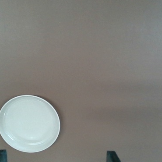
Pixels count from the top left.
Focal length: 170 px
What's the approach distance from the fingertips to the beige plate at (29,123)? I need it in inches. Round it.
15 inches.
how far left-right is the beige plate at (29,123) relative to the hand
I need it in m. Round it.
Left by 0.12 metres.
